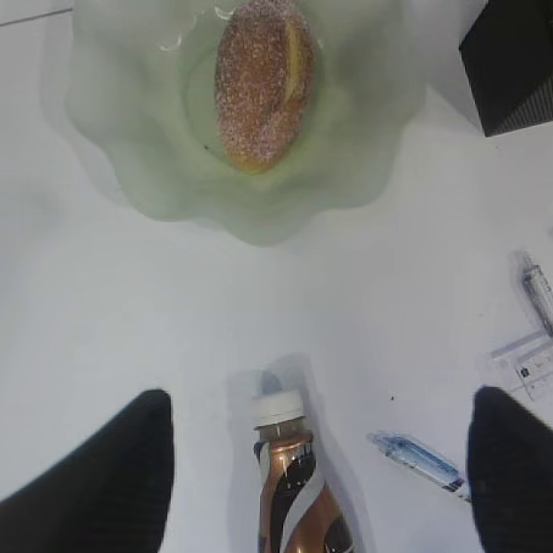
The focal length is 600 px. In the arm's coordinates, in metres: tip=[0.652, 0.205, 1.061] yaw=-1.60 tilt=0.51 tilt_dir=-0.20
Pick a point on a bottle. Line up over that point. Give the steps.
Bottle: pixel (305, 542)
Spot straight below the gripper: (276, 377)
Gap right in the image: about 0.017 m
Gap up in the image: about -0.089 m
Image right, in the arm's axes = (cos(yaw), sin(yaw)) = (cos(-1.60), sin(-1.60)) = (-0.029, -1.000)
Image up, in the arm's axes = (-sin(yaw), cos(yaw)) = (1.000, -0.029)
Move = gap right * image right + gap up * image up = 0.017 * (-0.029, -1.000) + (-0.089) * (1.000, -0.029) = (-0.089, -0.014) m
New position = tip + move = (0.652, 0.205) + (-0.089, -0.014) = (0.563, 0.191) m
Length of the move = sqrt((-0.089)^2 + (-0.014)^2) = 0.090 m
Lined up before the move (within 0.02 m)? 0.090 >= 0.02, so no
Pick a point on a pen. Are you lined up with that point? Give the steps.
Pen: pixel (536, 286)
Spot straight below the gripper: (276, 377)
Gap right in the image: about 0.179 m
Gap up in the image: about 0.063 m
Image right, in the arm's axes = (cos(yaw), sin(yaw)) = (cos(-1.60), sin(-1.60)) = (-0.029, -1.000)
Image up, in the arm's axes = (-sin(yaw), cos(yaw)) = (1.000, -0.029)
Move = gap right * image right + gap up * image up = 0.179 * (-0.029, -1.000) + 0.063 * (1.000, -0.029) = (0.058, -0.181) m
New position = tip + move = (0.652, 0.205) + (0.058, -0.181) = (0.710, 0.024) m
Length of the move = sqrt(0.058^2 + (-0.181)^2) = 0.190 m
Lined up (within 0.02 m)? 0.190 >= 0.02, so no
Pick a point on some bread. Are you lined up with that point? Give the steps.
Bread: pixel (265, 66)
Spot straight below the gripper: (276, 377)
Gap right in the image: about -0.010 m
Gap up in the image: about 0.186 m
Image right, in the arm's axes = (cos(yaw), sin(yaw)) = (cos(-1.60), sin(-1.60)) = (-0.029, -1.000)
Image up, in the arm's axes = (-sin(yaw), cos(yaw)) = (1.000, -0.029)
Move = gap right * image right + gap up * image up = -0.010 * (-0.029, -1.000) + 0.186 * (1.000, -0.029) = (0.186, 0.005) m
New position = tip + move = (0.652, 0.205) + (0.186, 0.005) = (0.838, 0.210) m
Length of the move = sqrt(0.186^2 + 0.005^2) = 0.186 m
Lined up (within 0.02 m)? 0.186 >= 0.02, so no
